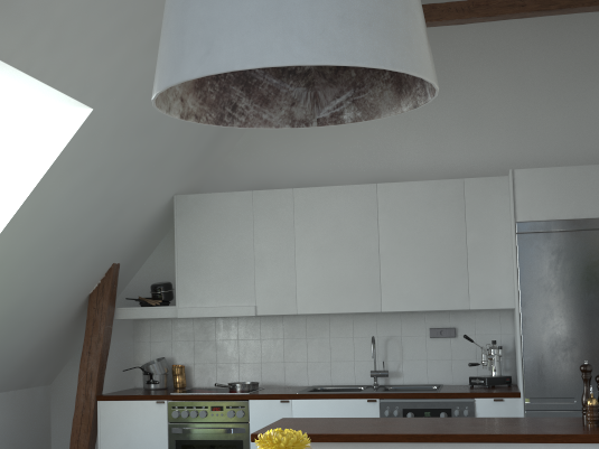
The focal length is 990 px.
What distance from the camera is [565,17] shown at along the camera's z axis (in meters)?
7.38

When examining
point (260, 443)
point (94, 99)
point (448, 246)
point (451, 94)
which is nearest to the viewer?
point (260, 443)

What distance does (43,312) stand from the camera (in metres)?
6.69

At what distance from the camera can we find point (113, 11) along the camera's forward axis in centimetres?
484

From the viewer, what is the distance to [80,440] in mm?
7121

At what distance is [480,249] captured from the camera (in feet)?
22.6

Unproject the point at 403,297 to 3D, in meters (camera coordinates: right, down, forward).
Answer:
(0.72, 0.51, 6.95)

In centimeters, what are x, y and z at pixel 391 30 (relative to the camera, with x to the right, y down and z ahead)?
(20, -43, 220)

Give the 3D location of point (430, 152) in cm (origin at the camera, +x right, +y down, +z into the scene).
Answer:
(97, -53, 747)

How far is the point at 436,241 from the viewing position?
6943mm

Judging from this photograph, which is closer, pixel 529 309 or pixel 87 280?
pixel 529 309

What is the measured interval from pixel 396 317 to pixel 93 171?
8.77ft

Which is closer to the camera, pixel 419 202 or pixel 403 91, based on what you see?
pixel 403 91

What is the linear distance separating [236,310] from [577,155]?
106 inches

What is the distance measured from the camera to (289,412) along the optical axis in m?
6.73

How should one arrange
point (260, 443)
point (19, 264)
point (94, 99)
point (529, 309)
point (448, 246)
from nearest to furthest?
point (260, 443) → point (94, 99) → point (19, 264) → point (529, 309) → point (448, 246)

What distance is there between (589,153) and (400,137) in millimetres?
1353

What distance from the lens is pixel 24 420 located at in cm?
736

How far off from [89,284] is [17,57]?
2.95 m

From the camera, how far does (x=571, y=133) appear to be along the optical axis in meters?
7.30

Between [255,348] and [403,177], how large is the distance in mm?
1712

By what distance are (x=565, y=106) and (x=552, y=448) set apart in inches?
145

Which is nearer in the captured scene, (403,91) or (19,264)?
(403,91)
